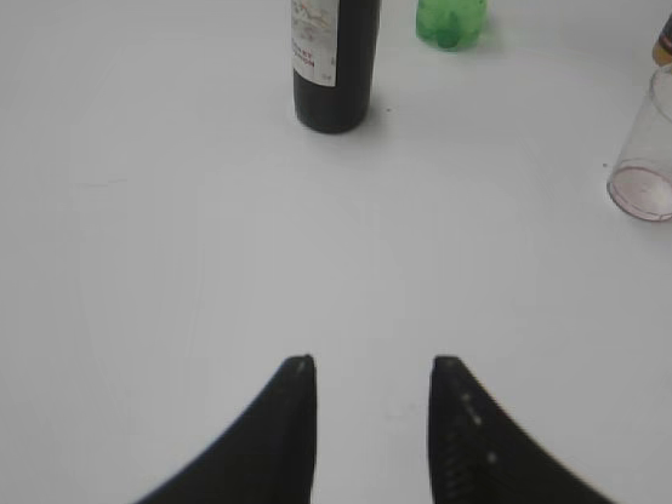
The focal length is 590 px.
### how far till the fingertips are even with the red wine @ x=332, y=45
Use meters.
0.315 metres.

### What's the left-right and up-down distance between where the gripper is pointing and the red wine @ x=332, y=45, in meters?
Left: 0.025 metres; up: 0.057 metres.

